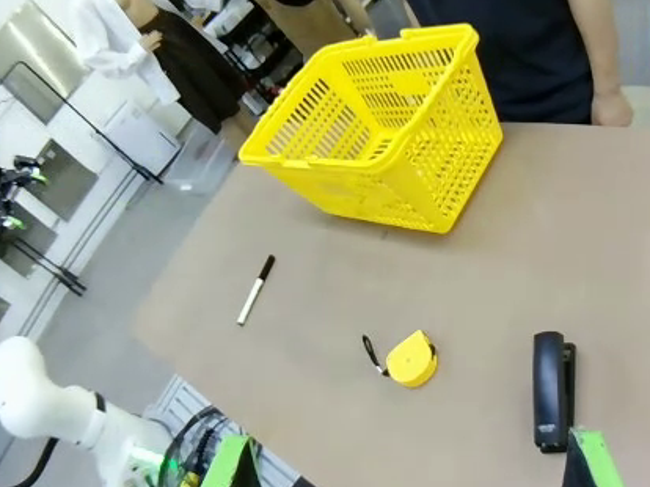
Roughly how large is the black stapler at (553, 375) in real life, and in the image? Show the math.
True size ≈ 11.8 cm
Edges: (552, 451), (555, 332)
Size in pixels = √((555 - 552)² + (451 - 332)²) = 119 px
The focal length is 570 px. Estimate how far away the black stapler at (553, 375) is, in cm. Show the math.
Distance from the camera = focal length × true size / size in pixels = 570 × 11.8 / 119 = 56.5 cm
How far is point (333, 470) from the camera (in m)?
0.666
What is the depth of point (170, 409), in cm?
114.4
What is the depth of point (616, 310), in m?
0.585
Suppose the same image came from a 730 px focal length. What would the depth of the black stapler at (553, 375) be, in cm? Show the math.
Distance from the camera = focal length × true size / size in pixels = 730 × 11.8 / 119 = 72.4 cm
